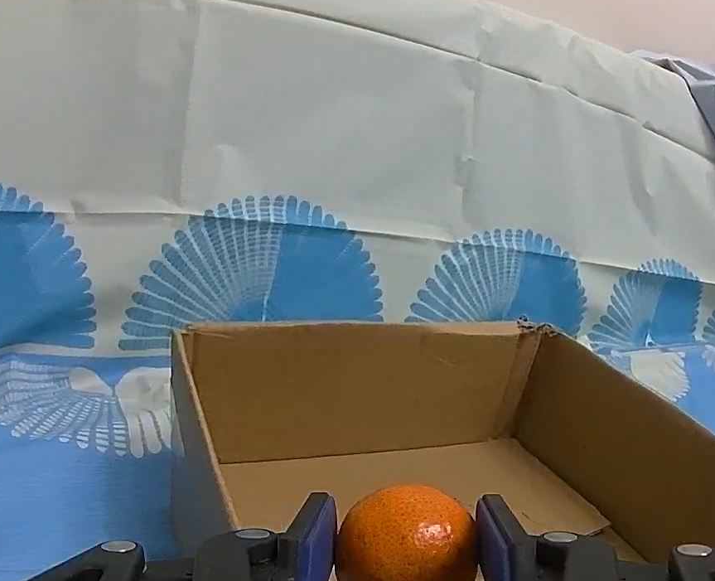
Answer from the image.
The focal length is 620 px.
Is the spot at pixel (490, 355) farther from the camera than the spot at pixel (358, 580)? Write 1 for yes and 0 for no. 1
Is the spot at pixel (319, 181) in excess of 30 centimetres from the lens? Write 1 for yes and 0 for no. 1
Could you estimate how far the spot at pixel (239, 123) is from the camera? In centimeters, please. No need to be exact. 58 centimetres.
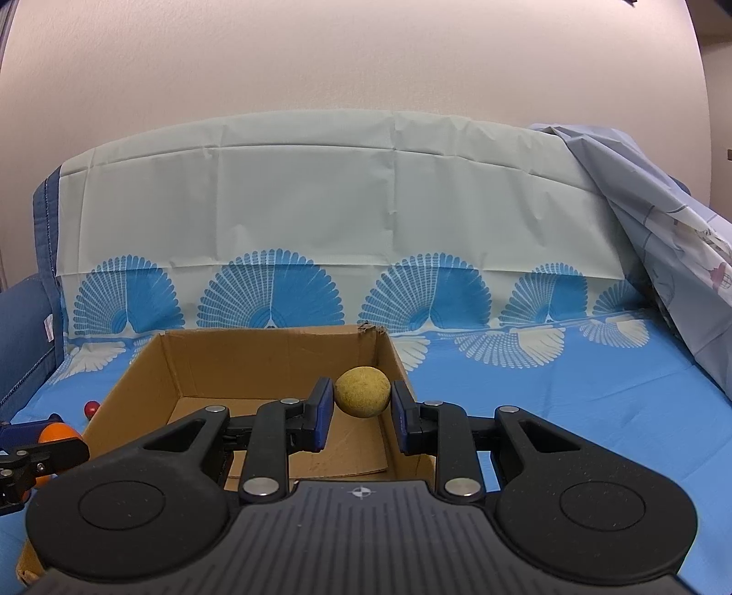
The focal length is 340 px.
Is the spot at pixel (583, 373) farther from the camera than the spot at pixel (500, 163)? Write 1 for yes and 0 for no. 0
Is the spot at pixel (417, 224) in excess of 44 centimetres from the lens? Write 1 for yes and 0 for no. 1
Could you estimate how far the spot at pixel (614, 89) is from the camera? In centimeters, please. No need to be exact. 72 centimetres.
